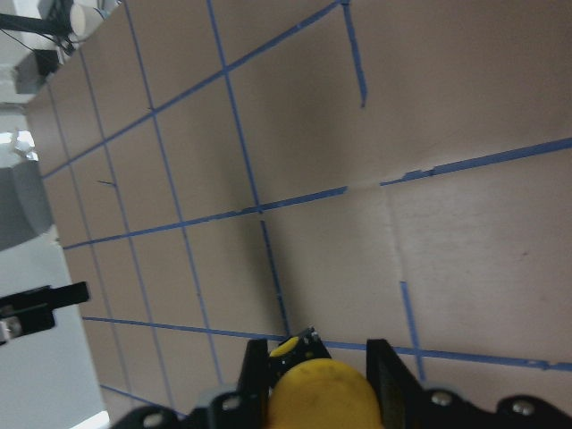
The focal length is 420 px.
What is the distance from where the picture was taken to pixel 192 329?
0.95 metres

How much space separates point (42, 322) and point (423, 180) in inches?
17.53

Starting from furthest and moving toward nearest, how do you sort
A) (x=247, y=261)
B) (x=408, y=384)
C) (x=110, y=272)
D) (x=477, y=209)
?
(x=110, y=272) > (x=247, y=261) > (x=477, y=209) > (x=408, y=384)

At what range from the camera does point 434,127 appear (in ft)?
1.61

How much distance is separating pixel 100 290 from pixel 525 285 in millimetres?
1150

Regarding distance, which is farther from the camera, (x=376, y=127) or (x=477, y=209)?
(x=376, y=127)

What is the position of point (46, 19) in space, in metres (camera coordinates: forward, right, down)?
(1.134, -0.661, -0.537)

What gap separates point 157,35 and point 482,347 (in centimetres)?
75.6

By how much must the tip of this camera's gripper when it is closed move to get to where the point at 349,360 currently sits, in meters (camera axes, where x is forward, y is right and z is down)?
(0.499, 0.087, 0.174)

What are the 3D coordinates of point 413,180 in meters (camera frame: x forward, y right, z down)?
(0.523, 0.158, -0.042)

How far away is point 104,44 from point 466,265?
87.8 centimetres

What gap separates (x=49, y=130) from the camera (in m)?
1.23

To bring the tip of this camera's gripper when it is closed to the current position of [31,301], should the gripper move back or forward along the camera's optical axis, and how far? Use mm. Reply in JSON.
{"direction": "forward", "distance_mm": 257}

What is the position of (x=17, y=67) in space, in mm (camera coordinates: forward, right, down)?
(1311, -859, -467)

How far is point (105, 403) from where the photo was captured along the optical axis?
144.4 centimetres

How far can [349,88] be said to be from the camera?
0.55 metres

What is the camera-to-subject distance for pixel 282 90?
625mm

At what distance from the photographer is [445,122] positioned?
0.48 meters

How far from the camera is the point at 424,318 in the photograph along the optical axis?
0.56 m

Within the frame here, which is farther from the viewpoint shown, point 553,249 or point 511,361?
point 511,361

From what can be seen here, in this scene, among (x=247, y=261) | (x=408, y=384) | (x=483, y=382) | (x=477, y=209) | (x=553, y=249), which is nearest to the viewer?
(x=408, y=384)

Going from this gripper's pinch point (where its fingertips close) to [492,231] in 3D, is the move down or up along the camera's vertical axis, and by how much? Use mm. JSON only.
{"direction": "up", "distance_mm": 39}

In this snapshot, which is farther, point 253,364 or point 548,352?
point 548,352

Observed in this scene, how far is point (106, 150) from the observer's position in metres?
1.03

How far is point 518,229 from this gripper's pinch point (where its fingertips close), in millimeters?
383

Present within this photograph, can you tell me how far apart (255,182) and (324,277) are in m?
0.20

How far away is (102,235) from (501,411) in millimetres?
1191
